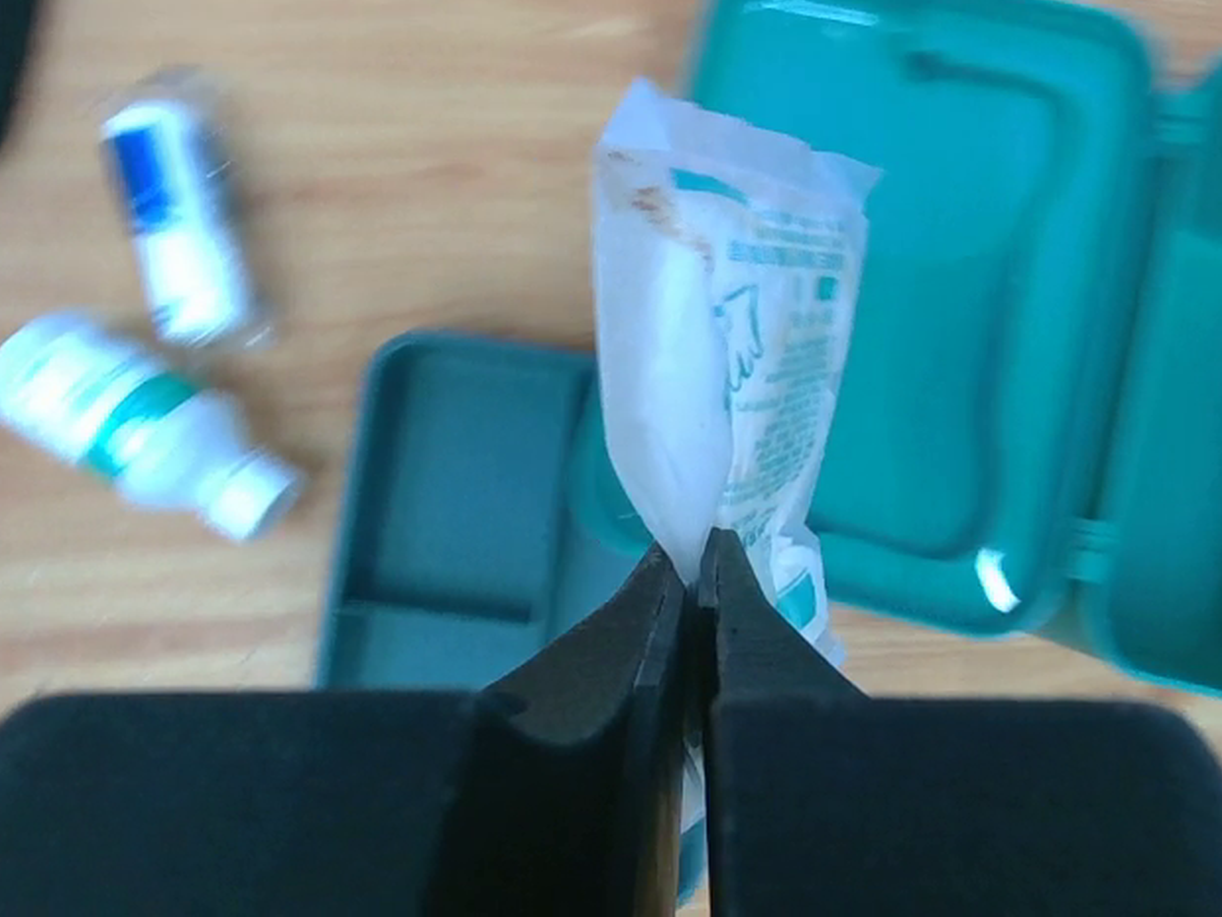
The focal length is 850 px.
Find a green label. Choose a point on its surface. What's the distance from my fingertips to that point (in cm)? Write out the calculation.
Where the fingertips would meet: at (700, 551), depth ~ 14.9 cm
Green label: at (166, 390), depth ~ 29.7 cm
Forward = object depth - fingertip depth = 29.7 - 14.9 = 14.8 cm
Right of the fingertips ~ -19.5 cm
Down from the fingertips ~ -3.7 cm
Straight-line distance = sqrt(forward**2 + right**2 + down**2) = sqrt(14.8**2 + (-19.5)**2 + (-3.7)**2) = 24.8 cm
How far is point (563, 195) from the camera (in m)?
0.364
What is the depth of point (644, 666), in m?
0.086
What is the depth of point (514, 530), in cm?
35.1
